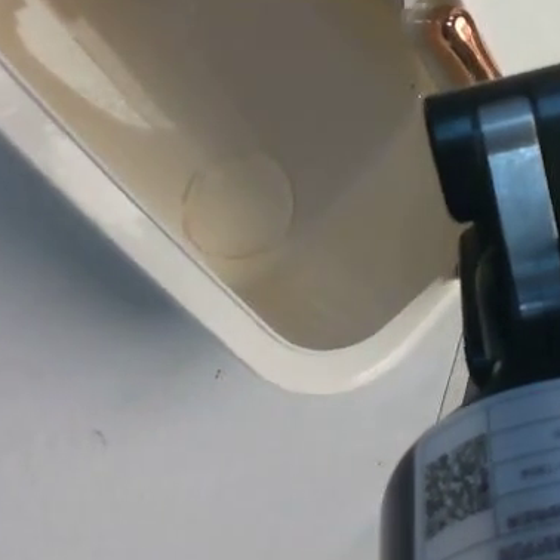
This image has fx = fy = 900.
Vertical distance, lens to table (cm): 49.9
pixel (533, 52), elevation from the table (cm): 25.9
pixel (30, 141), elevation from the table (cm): 13.2
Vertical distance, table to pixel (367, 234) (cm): 4.6
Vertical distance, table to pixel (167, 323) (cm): 0.0
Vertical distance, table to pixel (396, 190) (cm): 3.6
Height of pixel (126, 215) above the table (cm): 13.2
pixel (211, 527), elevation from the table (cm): 0.0
